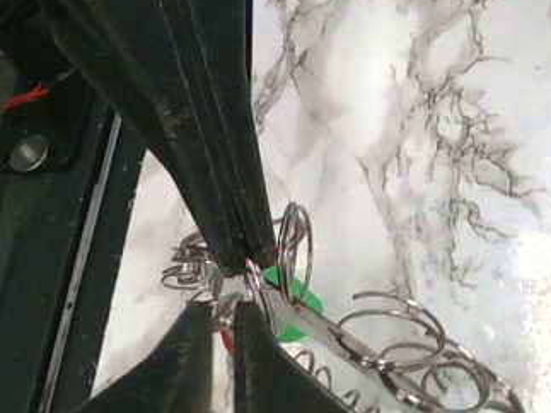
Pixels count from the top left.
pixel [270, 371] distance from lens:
10.0 centimetres
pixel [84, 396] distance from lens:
36.0 centimetres
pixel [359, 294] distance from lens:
34.5 centimetres
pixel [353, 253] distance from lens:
35.7 centimetres
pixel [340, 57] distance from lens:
43.2 centimetres
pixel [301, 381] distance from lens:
9.7 centimetres
